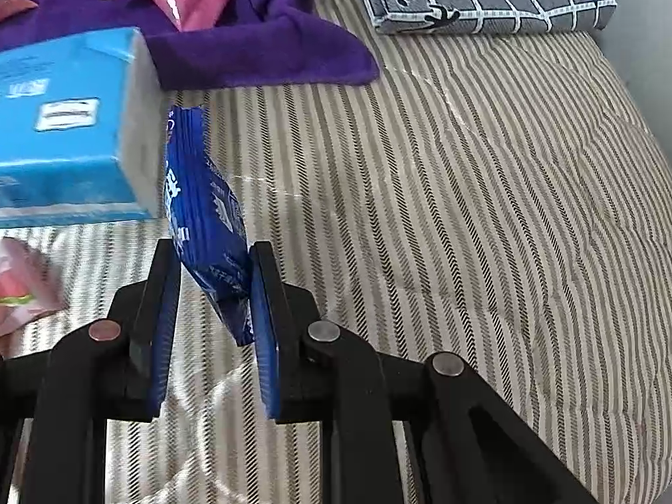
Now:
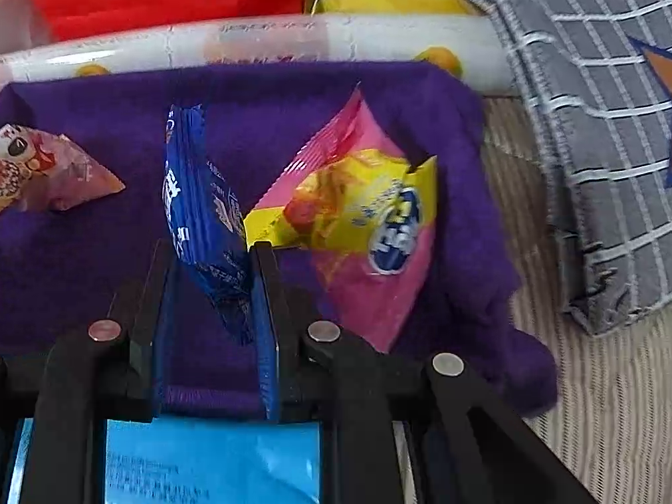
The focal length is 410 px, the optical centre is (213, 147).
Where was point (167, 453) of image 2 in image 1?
[33, 53]
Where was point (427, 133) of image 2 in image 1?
out of view
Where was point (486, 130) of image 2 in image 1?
out of view
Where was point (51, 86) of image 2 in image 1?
out of view
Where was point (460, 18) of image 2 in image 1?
out of view
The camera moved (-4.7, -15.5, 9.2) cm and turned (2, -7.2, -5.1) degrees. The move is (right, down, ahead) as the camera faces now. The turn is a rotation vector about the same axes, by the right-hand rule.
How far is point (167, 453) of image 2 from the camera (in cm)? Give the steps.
Match in image 1: (33, 53)
Lens distortion: too large to triangulate
Estimated depth: about 11.3 cm
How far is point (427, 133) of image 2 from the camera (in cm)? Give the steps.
Match in image 1: out of view, so can't triangulate
Estimated depth: about 21.9 cm
